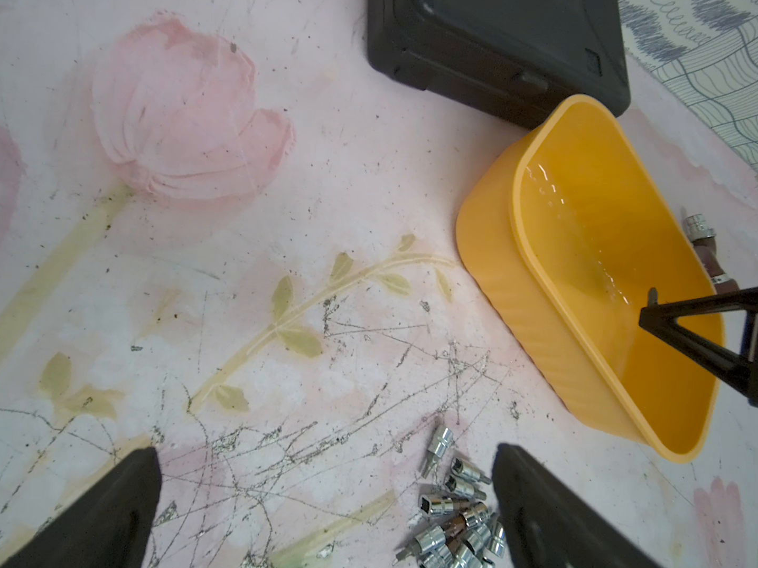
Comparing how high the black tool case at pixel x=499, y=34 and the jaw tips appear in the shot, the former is higher.
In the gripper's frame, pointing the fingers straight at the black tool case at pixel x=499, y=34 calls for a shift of 11.6 cm right and 11.1 cm up.
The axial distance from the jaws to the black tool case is 21.6 cm.
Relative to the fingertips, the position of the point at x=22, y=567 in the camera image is lower.
